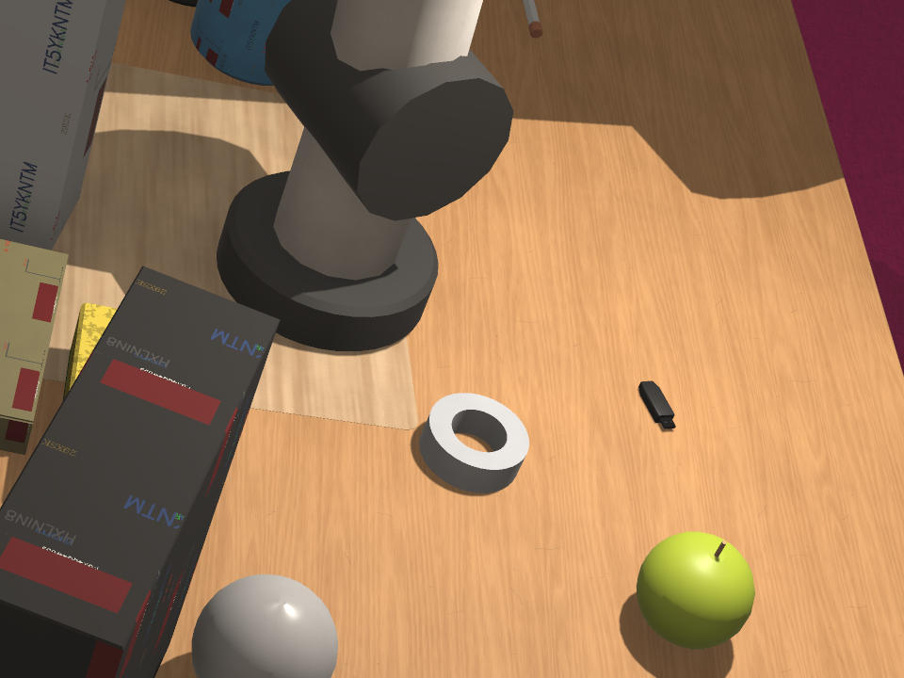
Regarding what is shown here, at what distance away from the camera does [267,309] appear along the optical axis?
1.081 m

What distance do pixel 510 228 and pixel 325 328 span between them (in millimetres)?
200

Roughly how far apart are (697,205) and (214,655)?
58.3cm

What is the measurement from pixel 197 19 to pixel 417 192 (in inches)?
11.50

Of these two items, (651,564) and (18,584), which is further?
(651,564)

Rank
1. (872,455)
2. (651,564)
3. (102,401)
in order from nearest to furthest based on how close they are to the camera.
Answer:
(102,401) < (651,564) < (872,455)

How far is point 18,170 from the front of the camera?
1044 millimetres

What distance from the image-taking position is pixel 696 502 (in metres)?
1.098

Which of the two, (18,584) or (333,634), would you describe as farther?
(333,634)

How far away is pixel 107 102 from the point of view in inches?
47.25

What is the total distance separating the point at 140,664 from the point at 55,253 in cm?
35.5

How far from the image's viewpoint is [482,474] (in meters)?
1.039

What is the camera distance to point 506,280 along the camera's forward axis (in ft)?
3.915

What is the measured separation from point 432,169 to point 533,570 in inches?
8.63

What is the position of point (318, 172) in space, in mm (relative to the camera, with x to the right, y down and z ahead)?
(-72, -90, 1053)

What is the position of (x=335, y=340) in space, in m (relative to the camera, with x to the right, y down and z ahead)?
(-0.065, 0.001, 1.086)

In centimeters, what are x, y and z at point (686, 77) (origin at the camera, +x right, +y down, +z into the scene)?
(17.4, -19.4, 143.8)

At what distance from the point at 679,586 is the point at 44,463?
0.401 metres

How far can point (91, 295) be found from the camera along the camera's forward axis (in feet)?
3.507

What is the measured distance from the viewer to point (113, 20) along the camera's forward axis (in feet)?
3.331

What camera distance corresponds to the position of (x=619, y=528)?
3.487 feet

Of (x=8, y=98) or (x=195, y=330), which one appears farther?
(x=8, y=98)

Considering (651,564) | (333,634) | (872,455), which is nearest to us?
(333,634)
